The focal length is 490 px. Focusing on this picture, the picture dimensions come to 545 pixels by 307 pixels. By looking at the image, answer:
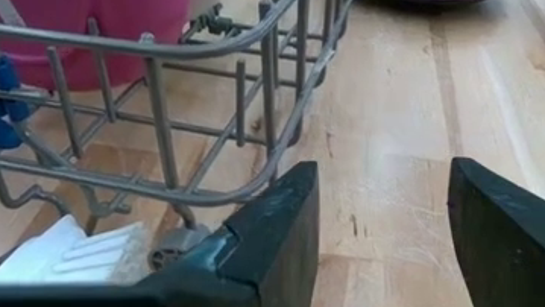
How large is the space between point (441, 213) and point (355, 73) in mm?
144

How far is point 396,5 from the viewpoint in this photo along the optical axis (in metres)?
0.470

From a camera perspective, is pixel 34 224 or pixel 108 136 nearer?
pixel 34 224

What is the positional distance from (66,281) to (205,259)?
147 millimetres

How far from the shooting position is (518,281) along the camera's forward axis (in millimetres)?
70

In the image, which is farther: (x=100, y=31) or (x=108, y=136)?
(x=108, y=136)

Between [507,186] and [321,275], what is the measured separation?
0.517ft

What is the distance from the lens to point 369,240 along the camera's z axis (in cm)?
24.9

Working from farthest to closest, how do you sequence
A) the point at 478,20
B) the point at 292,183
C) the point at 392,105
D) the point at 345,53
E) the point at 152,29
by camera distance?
1. the point at 478,20
2. the point at 345,53
3. the point at 392,105
4. the point at 152,29
5. the point at 292,183

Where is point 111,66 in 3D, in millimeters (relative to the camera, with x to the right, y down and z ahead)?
(-75, -42, 241)

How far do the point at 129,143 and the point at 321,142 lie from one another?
0.370 ft

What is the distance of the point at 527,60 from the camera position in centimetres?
40.0

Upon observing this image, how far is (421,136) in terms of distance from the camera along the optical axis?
31.5 centimetres

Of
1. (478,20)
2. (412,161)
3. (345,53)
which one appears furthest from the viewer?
(478,20)

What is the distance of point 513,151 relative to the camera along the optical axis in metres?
0.306

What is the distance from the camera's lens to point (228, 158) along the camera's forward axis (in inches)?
11.51

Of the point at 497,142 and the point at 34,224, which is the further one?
the point at 497,142

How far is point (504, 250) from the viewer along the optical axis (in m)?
0.074

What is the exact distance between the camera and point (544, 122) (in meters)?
0.330

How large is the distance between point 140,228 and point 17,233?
7.4 centimetres

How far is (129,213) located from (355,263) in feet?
0.374

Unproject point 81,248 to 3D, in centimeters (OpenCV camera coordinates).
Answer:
(-7.3, 3.6, 20.7)

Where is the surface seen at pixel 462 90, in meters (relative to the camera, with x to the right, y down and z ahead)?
(0.145, -0.048, 0.359)
